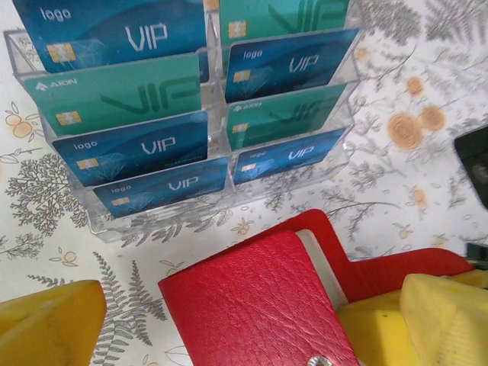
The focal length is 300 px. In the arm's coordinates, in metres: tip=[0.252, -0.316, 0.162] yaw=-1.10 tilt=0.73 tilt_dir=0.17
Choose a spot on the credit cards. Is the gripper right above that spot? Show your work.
Credit cards: at (136, 146)
Going straight down, the gripper lands at: (234, 284)
Gap right in the picture ≈ -0.049 m
Gap up in the picture ≈ 0.078 m
Picture right, in the arm's axes = (cos(yaw), sin(yaw)) = (cos(-1.10), sin(-1.10)) = (0.454, -0.891)
Picture up, in the arm's axes = (-sin(yaw), cos(yaw)) = (0.891, 0.454)
Move = gap right × picture right + gap up × picture up = -0.049 × (0.454, -0.891) + 0.078 × (0.891, 0.454) = (0.047, 0.079) m
Target = tip + move = (0.252, -0.316) + (0.047, 0.079) = (0.299, -0.237) m
Distance to move = √(0.047² + 0.079²) = 0.092 m
Lined up (within 0.02 m)? 0.092 ≥ 0.02, so no
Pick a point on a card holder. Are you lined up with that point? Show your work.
Card holder: at (259, 305)
Going straight down, the gripper lands at: (234, 284)
Gap right in the picture ≈ 0.009 m
Gap up in the picture ≈ -0.008 m
Picture right, in the arm's axes = (cos(yaw), sin(yaw)) = (cos(-1.10), sin(-1.10)) = (0.454, -0.891)
Picture up, in the arm's axes = (-sin(yaw), cos(yaw)) = (0.891, 0.454)
Move = gap right × picture right + gap up × picture up = 0.009 × (0.454, -0.891) + (-0.008) × (0.891, 0.454) = (-0.003, -0.012) m
Target = tip + move = (0.252, -0.316) + (-0.003, -0.012) = (0.249, -0.328) m
Distance to move = √((-0.003)² + (-0.012)²) = 0.012 m
Lined up (within 0.02 m)? 0.012 < 0.02, so yes
